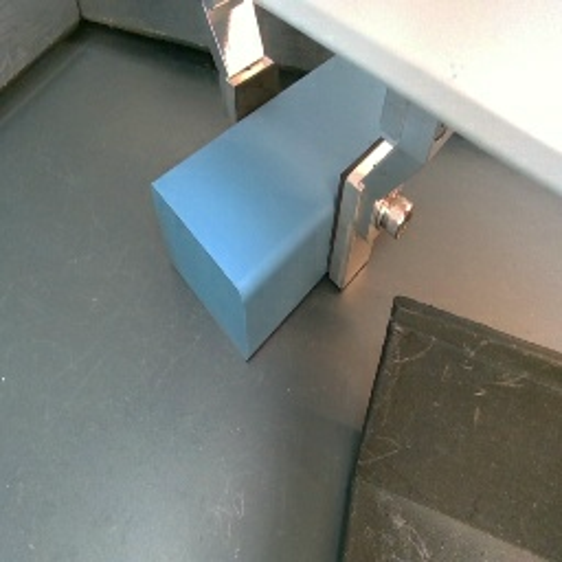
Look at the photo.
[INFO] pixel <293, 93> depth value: 16 cm
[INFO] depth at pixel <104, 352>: 12 cm
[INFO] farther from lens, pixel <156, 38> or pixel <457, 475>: pixel <156, 38>
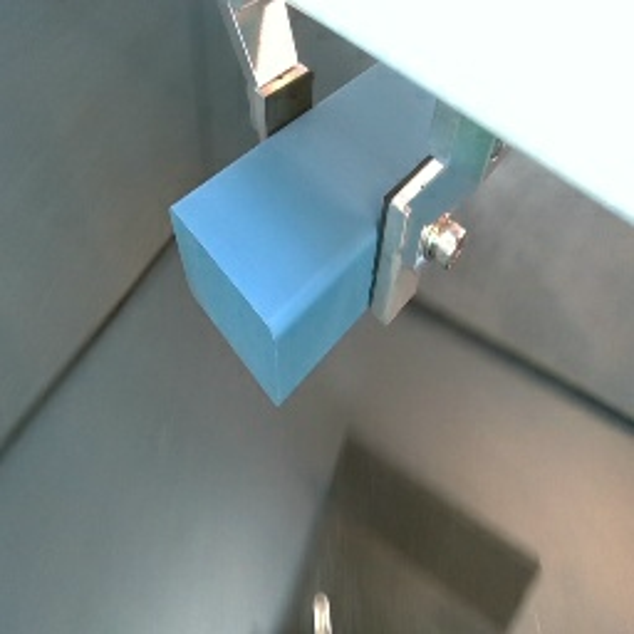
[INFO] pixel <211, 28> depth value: 36 cm
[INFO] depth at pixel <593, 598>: 24 cm
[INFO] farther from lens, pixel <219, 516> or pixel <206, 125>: pixel <206, 125>
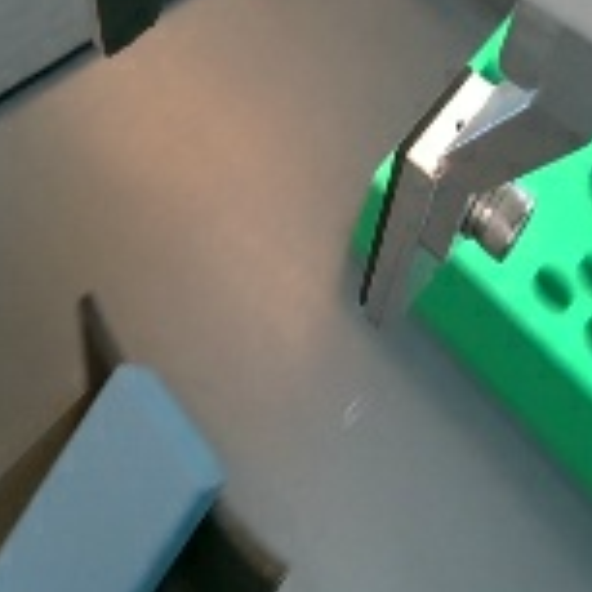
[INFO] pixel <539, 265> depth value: 36 cm
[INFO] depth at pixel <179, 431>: 23 cm
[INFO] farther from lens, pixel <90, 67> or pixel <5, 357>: pixel <90, 67>
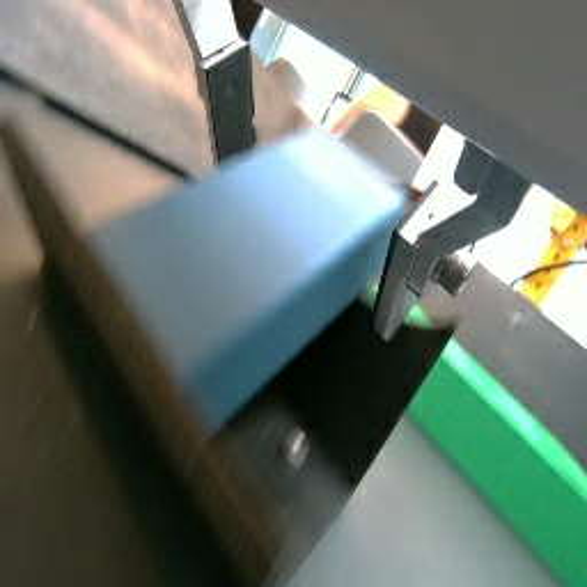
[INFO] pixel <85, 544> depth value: 8 cm
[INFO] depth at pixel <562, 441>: 46 cm
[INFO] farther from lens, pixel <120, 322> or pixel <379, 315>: pixel <379, 315>
